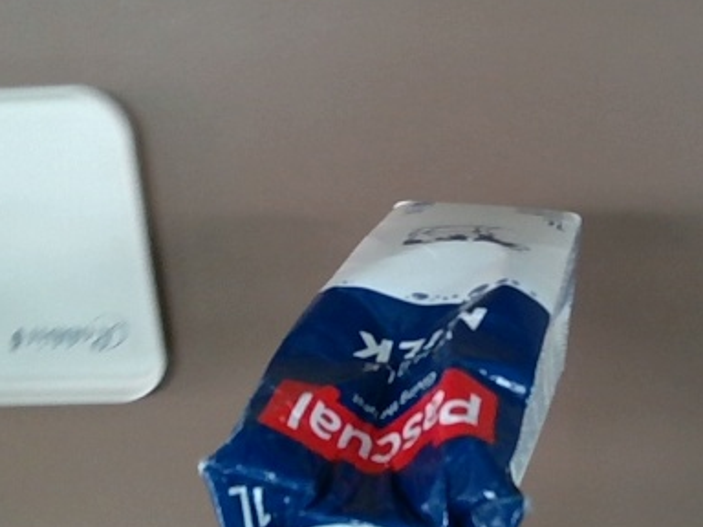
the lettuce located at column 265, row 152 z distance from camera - not in the image
